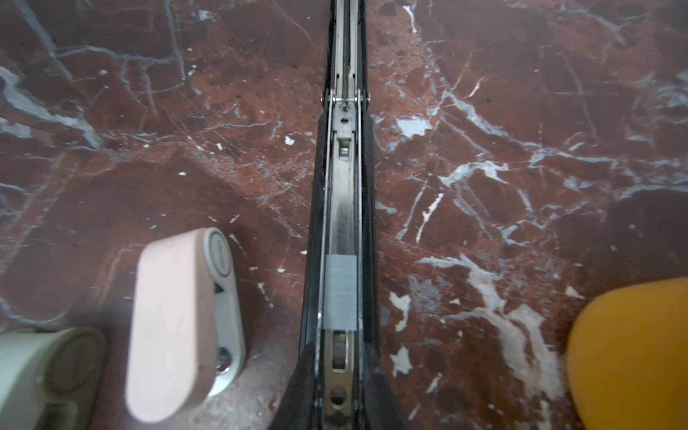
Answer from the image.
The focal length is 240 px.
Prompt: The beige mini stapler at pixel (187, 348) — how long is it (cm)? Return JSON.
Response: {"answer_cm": 5.9}

